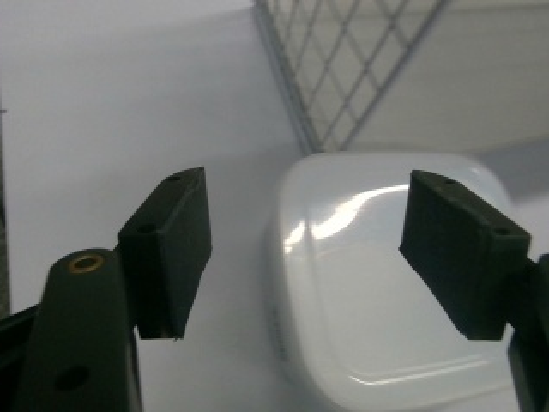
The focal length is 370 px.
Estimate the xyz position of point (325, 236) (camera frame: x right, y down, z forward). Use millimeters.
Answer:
(30, 17, 216)

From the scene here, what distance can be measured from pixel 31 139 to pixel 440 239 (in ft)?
0.729

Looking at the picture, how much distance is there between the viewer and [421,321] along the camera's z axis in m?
0.217

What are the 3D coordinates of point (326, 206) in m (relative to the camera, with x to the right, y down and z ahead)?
(0.030, 0.000, 0.214)

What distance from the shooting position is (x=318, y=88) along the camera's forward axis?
25.5cm

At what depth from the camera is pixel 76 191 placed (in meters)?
0.209

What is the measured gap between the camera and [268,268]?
213mm

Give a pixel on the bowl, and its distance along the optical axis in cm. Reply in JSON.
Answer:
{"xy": [374, 290], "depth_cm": 21.9}

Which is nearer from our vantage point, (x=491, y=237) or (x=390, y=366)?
(x=491, y=237)

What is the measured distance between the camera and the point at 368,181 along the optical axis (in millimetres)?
217

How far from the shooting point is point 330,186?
215mm

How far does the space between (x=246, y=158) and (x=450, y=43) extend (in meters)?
0.199

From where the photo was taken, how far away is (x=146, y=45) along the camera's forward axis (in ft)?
0.827

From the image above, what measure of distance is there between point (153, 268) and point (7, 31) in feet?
0.814

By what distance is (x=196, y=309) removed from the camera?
0.198 metres

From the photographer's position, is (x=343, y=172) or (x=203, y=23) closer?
(x=343, y=172)

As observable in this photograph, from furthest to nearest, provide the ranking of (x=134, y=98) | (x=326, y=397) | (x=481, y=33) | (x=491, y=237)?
(x=481, y=33), (x=134, y=98), (x=326, y=397), (x=491, y=237)
